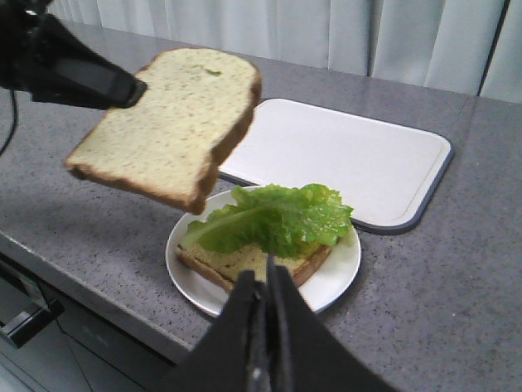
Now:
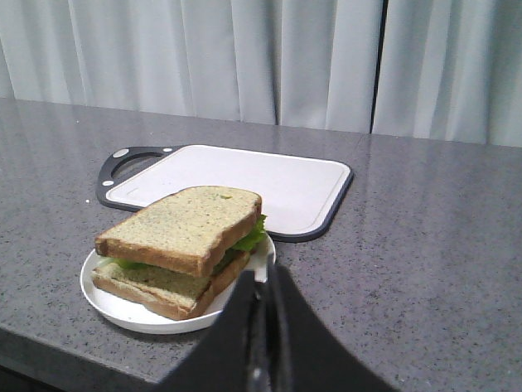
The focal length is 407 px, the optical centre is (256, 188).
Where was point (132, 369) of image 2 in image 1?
hidden
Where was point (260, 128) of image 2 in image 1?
[349, 79]
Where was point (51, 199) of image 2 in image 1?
hidden
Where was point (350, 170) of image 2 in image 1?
[450, 146]
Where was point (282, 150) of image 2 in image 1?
[372, 111]
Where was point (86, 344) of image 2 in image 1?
[170, 323]
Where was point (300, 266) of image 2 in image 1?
[385, 265]
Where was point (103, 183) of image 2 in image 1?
hidden
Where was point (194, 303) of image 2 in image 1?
hidden
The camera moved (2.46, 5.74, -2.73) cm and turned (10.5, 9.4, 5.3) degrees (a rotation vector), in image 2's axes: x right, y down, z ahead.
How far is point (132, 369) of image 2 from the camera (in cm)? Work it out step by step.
Match in image 1: hidden, so can't triangulate
Depth by eye ≈ 30.6 cm
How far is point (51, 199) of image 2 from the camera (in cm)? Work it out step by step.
Match in image 1: hidden, so can't triangulate
Depth by eye ≈ 56.8 cm
